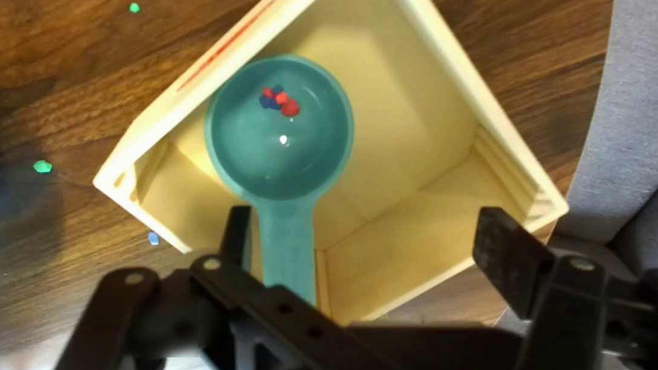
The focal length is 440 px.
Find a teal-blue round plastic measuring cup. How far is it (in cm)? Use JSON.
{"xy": [279, 154], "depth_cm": 20.5}
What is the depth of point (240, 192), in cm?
18.3
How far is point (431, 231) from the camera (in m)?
0.210
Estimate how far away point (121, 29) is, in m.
0.198
